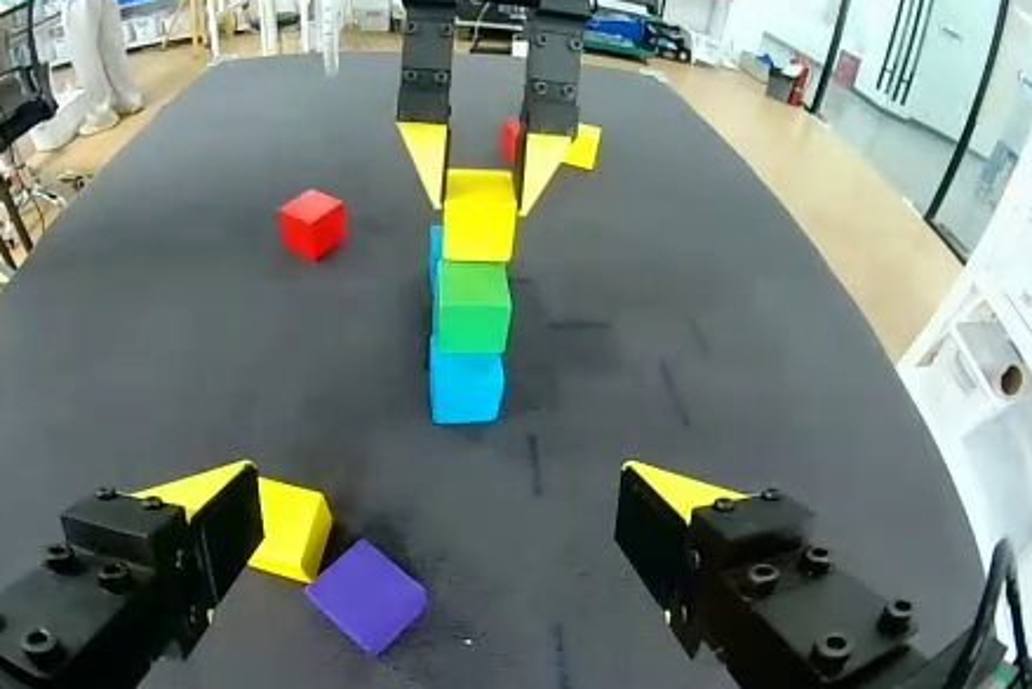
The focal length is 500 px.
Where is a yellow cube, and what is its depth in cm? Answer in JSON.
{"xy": [480, 196], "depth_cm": 20.8}
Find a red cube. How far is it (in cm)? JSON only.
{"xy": [313, 219], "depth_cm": 29.0}
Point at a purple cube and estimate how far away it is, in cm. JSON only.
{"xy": [372, 600], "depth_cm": 13.9}
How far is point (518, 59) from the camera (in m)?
0.655
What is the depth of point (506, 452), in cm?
21.7
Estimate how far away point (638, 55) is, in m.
3.539
